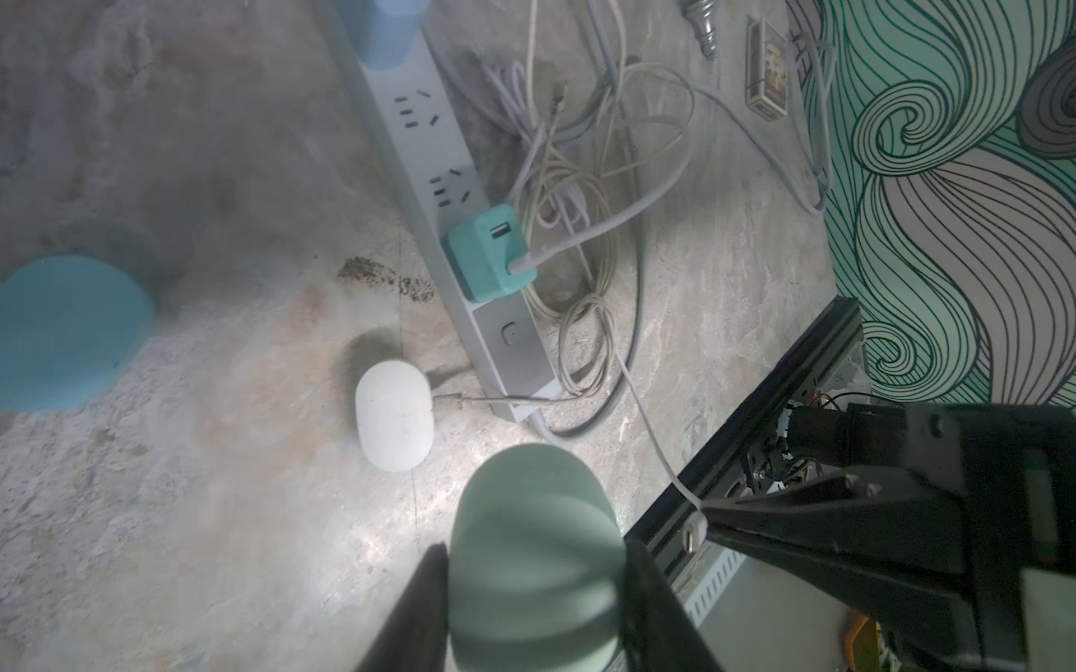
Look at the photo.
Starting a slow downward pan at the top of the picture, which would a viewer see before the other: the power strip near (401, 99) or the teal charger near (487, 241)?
the power strip
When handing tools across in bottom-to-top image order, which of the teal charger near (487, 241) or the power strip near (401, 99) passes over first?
the teal charger
